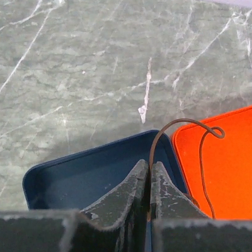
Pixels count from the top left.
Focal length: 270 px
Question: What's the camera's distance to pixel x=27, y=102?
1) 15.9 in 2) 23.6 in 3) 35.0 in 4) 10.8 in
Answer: 1)

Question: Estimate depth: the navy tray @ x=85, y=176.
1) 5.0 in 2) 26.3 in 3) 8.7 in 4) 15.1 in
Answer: 4)

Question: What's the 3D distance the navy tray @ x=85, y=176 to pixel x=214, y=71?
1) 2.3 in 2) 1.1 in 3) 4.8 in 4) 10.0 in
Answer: 4)

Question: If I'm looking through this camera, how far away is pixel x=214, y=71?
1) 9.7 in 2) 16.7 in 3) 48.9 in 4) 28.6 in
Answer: 2)

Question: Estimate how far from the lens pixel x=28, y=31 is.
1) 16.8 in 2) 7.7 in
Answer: 1)

